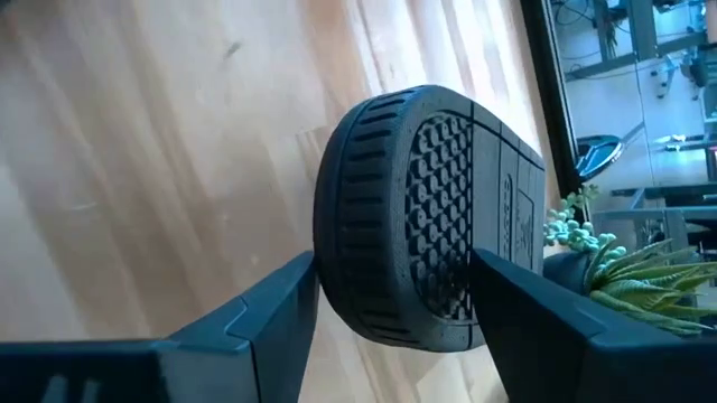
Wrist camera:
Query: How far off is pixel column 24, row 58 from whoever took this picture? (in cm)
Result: 11.6
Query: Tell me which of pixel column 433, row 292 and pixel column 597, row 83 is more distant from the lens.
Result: pixel column 597, row 83
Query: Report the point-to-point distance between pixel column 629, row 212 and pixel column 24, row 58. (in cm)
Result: 336.5
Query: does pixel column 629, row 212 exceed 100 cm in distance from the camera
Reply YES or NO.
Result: YES.
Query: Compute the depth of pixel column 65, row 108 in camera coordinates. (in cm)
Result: 12.2
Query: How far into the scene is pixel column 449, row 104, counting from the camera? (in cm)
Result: 10.8
